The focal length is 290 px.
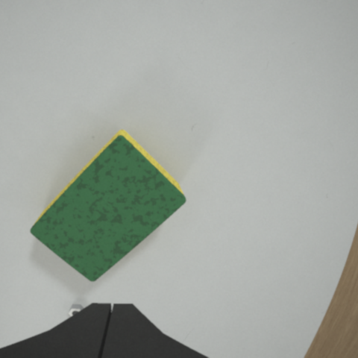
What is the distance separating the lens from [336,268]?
27.1 centimetres

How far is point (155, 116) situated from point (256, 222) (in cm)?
11.9

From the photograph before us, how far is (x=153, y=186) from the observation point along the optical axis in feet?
0.586

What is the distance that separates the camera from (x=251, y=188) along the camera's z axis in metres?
0.225

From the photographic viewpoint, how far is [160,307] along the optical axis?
0.249m

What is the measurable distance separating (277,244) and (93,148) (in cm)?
17.5

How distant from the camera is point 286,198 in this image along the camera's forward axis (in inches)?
9.19

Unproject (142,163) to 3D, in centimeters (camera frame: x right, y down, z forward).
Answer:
(-2.2, -0.9, 17.3)

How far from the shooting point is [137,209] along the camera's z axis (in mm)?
181

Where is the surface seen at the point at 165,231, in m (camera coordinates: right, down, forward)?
(-0.010, 0.041, 0.225)

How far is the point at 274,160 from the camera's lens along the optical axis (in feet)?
0.725

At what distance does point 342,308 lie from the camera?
1.388 m
